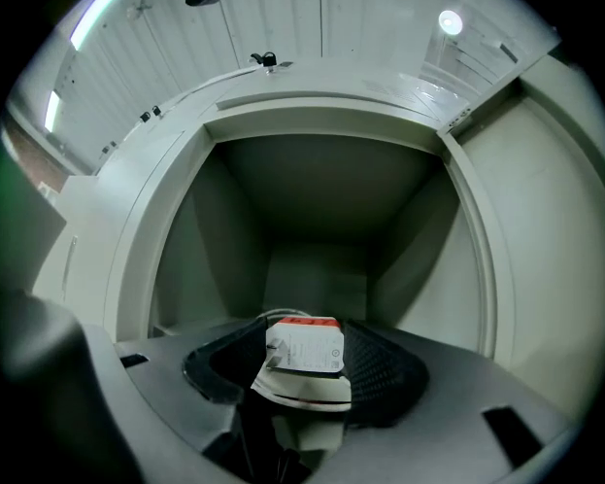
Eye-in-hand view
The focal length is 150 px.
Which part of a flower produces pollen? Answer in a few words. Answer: The anther of the stamen
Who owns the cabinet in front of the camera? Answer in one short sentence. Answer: The photo can't tell us who owns the cabinet.
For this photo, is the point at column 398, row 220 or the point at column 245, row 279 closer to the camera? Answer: point at column 398, row 220
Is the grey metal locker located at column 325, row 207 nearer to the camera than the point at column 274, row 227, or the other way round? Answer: grey metal locker located at column 325, row 207
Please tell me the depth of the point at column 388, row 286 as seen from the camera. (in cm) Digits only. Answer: 29.4
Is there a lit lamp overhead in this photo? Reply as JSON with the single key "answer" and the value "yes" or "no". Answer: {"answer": "yes"}
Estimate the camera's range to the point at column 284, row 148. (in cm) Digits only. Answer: 16.3
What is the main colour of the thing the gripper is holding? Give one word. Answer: White
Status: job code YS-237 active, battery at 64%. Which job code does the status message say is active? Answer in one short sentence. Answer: The active job code is YS-237.
